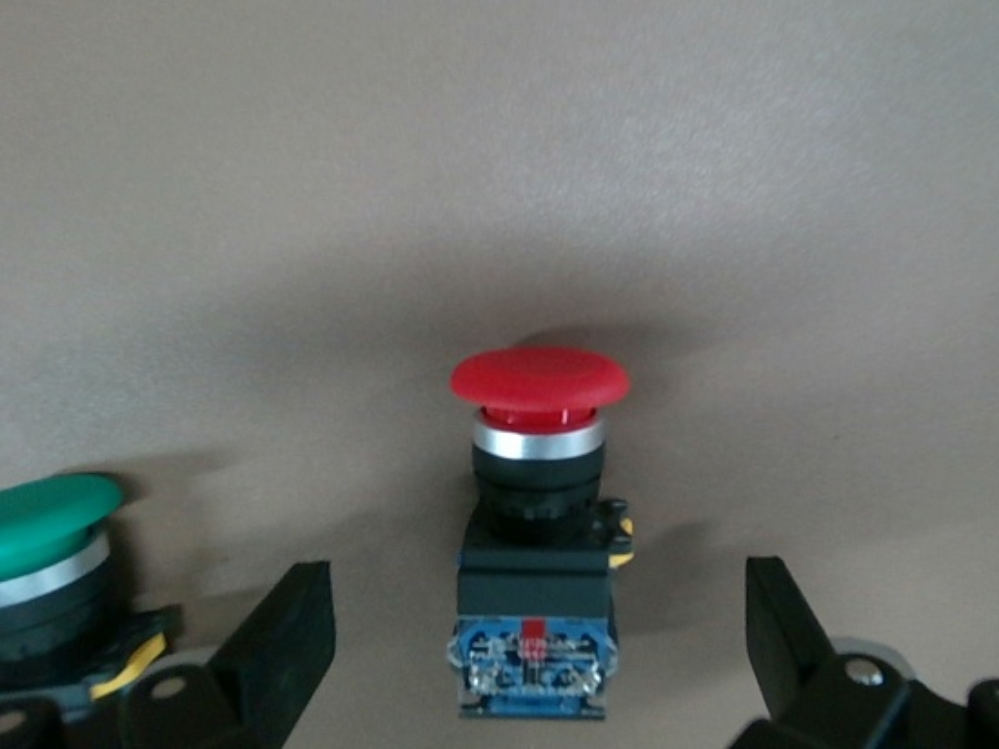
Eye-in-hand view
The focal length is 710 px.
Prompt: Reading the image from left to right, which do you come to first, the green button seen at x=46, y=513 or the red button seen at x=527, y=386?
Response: the green button

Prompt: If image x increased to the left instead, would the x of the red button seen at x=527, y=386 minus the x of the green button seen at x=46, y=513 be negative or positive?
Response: negative

